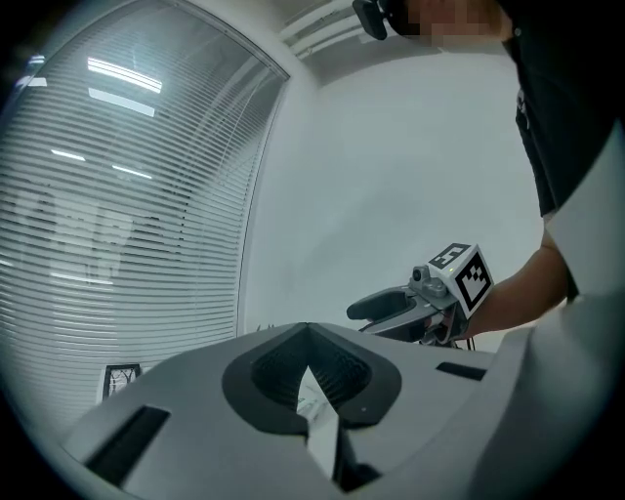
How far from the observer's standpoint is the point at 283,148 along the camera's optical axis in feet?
2.248

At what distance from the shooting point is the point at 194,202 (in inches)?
17.02

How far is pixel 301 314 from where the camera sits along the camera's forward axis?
0.550m

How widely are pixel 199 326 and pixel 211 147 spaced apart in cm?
70.1

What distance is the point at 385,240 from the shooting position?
48.5 cm

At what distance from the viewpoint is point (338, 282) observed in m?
0.521

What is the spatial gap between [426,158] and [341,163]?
35.9 centimetres

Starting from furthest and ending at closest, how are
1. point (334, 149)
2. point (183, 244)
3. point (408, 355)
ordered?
1. point (334, 149)
2. point (183, 244)
3. point (408, 355)

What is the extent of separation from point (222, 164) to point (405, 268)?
0.799 m

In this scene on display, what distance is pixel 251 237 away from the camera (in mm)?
625

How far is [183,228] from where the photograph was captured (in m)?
0.408

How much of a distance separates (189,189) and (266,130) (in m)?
0.512

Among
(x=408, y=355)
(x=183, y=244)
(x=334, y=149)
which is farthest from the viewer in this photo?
(x=334, y=149)

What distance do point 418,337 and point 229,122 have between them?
35.31 inches

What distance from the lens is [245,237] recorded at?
60.3 cm

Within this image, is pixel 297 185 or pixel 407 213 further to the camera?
pixel 297 185

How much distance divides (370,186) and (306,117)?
0.586 metres

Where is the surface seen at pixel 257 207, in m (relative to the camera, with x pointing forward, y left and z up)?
(0.641, 0.252, 0.197)

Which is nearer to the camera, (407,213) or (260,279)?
(407,213)

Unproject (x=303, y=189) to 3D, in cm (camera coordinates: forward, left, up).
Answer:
(60.5, 3.8, 26.0)

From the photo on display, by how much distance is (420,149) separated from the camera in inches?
18.16

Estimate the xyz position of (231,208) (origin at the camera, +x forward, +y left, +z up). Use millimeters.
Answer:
(550, 329, 172)

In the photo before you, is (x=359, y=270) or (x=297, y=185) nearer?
(x=359, y=270)
